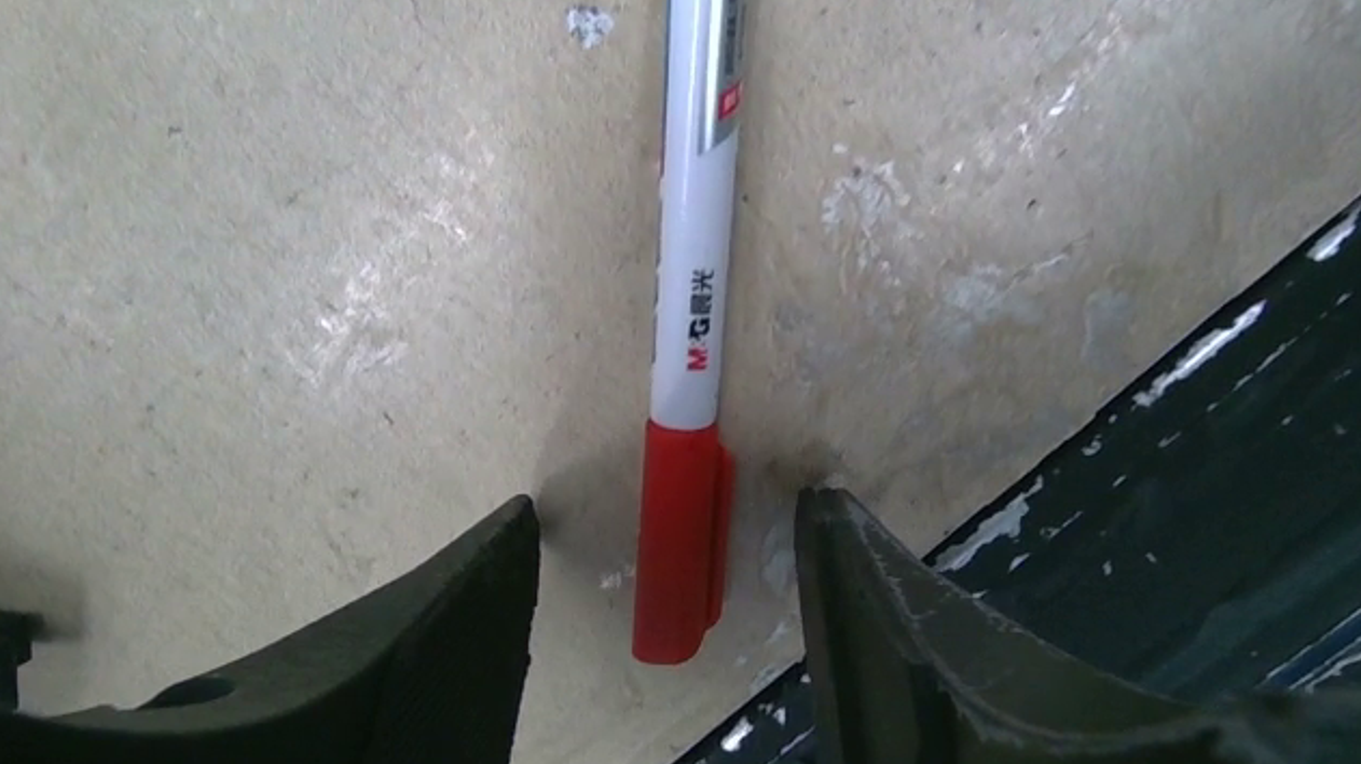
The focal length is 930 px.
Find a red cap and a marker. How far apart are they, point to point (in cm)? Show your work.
Red cap: at (682, 542), depth ≈ 14.5 cm
Marker: at (682, 452), depth ≈ 13.9 cm
Offset in the image plane ≈ 1.5 cm
Depth offset = 14.5 - 13.9 = 0.6 cm
Straight-line distance = √(offset in the image plane² + depth offset²) = √(1.5² + 0.6²) = 1.6 cm
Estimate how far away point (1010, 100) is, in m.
0.131
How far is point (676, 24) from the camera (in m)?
0.121
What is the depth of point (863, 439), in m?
0.149
